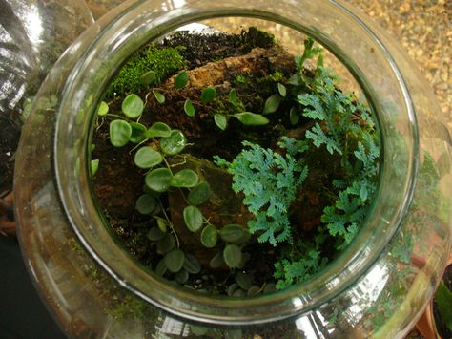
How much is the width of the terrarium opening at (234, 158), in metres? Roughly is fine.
0.15 metres
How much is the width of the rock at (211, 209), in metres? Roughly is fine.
0.04 metres
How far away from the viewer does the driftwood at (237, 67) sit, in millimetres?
492 millimetres
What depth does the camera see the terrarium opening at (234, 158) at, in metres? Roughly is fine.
0.49 metres
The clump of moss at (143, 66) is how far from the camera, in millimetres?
497 millimetres
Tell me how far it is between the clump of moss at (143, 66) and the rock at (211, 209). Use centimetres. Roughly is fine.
10 centimetres
